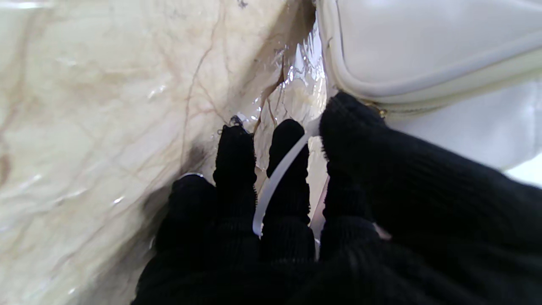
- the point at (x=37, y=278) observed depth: 2.6 in
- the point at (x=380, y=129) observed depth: 2.5 in
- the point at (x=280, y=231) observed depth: 3.7 in
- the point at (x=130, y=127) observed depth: 3.3 in
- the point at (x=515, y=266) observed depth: 1.6 in
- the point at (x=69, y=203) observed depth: 2.8 in
